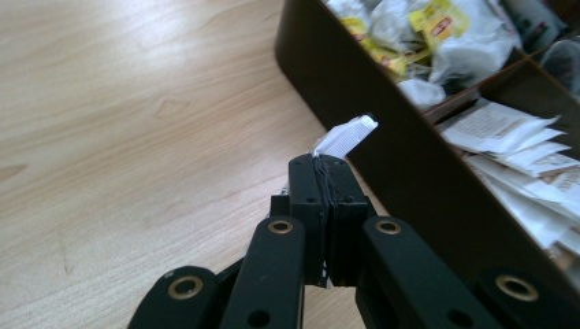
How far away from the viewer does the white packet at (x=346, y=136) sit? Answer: Roughly 11 centimeters.
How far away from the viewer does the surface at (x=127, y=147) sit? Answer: Roughly 15 centimeters.
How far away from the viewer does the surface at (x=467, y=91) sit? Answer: Roughly 16 centimeters.
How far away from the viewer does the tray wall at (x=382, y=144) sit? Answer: Roughly 15 centimeters.
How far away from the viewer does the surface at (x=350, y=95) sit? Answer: Roughly 16 centimeters.
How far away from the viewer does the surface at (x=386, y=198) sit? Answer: Roughly 17 centimeters.
